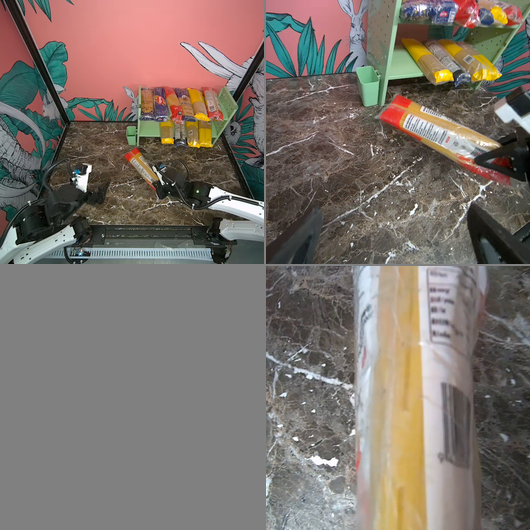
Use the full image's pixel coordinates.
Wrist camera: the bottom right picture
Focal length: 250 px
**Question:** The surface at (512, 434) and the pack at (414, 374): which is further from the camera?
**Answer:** The surface at (512, 434).

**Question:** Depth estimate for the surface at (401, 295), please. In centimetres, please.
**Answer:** 8.7 cm.

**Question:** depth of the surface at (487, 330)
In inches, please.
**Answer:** 10.8 in.

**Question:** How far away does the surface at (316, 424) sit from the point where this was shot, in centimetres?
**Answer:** 27.3 cm.

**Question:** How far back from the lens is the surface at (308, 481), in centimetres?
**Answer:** 25.3 cm.

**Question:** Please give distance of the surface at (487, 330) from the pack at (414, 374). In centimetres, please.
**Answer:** 23.0 cm.

